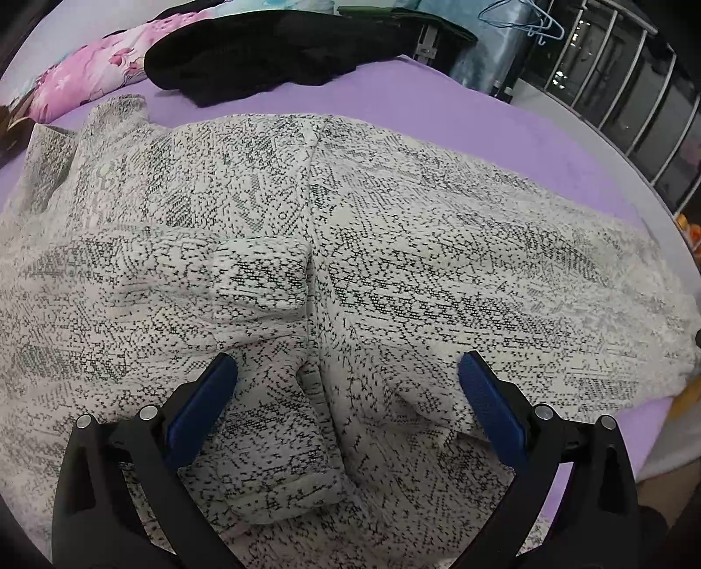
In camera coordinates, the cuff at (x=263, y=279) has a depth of 0.107 m.
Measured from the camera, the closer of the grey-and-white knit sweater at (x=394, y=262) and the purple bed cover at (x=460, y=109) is the grey-and-white knit sweater.
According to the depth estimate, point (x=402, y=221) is 0.129 m from the camera.
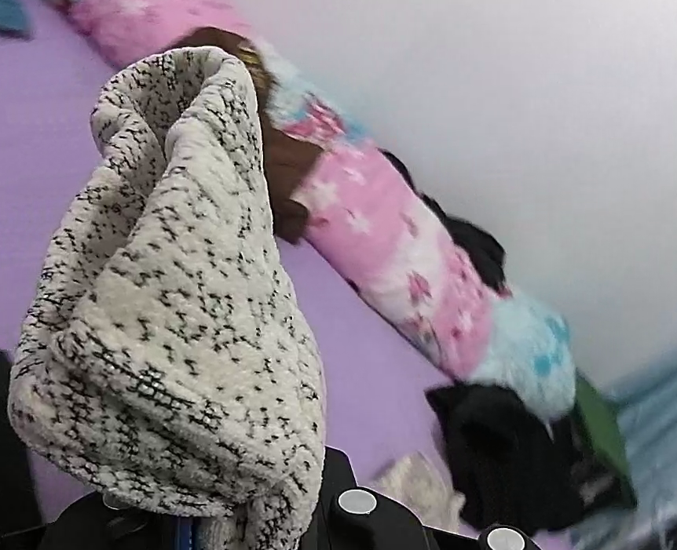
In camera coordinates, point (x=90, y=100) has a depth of 0.727 m.
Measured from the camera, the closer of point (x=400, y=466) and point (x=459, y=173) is point (x=400, y=466).
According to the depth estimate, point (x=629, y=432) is 1.466 m from the camera.
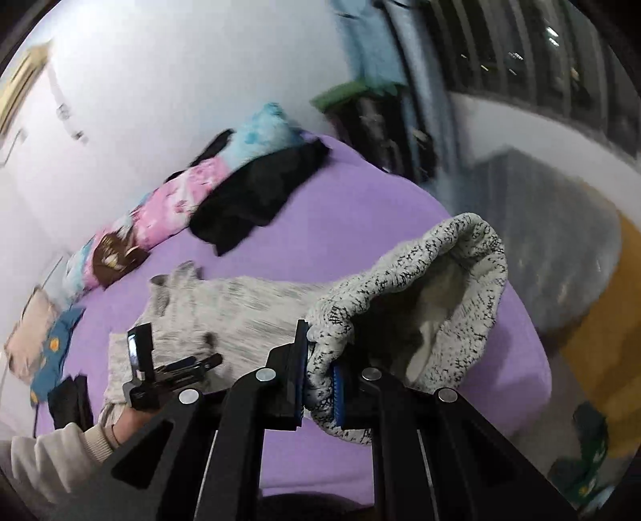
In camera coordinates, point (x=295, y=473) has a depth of 0.238 m.
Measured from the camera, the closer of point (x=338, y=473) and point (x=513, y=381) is point (x=513, y=381).
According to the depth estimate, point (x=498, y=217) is 0.332 m from the camera.
